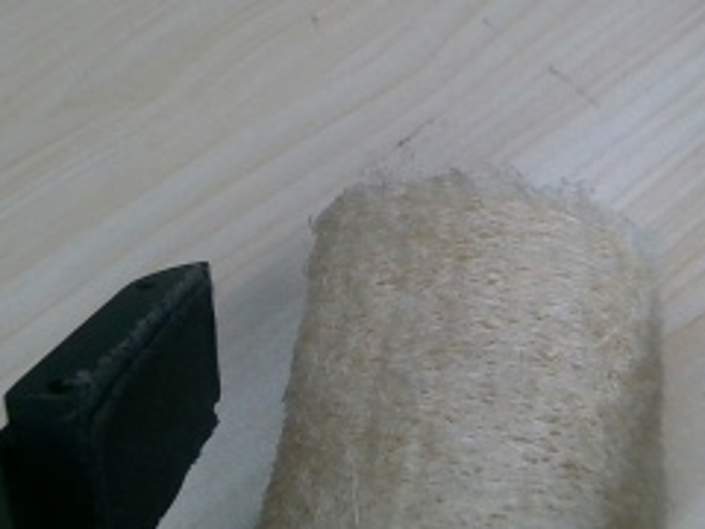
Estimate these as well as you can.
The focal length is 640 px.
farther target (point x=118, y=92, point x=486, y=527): point x=118, y=92
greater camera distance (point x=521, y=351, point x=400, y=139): point x=400, y=139
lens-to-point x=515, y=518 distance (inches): 3.0
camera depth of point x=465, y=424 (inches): 3.2
